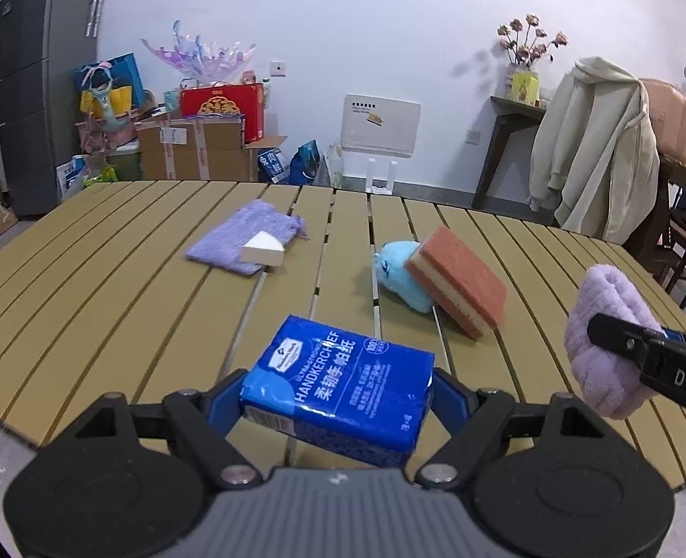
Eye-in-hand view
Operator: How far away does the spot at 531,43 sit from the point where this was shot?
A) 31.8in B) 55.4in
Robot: B) 55.4in
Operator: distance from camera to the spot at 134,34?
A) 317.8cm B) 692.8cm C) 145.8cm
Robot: C) 145.8cm
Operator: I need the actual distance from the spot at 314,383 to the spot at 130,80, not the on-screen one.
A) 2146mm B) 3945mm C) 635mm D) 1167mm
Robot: A) 2146mm
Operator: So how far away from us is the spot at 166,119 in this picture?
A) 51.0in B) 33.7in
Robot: A) 51.0in
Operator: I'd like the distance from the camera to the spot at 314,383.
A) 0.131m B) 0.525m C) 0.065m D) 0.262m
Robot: A) 0.131m
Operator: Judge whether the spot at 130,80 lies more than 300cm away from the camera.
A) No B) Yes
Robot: A) No
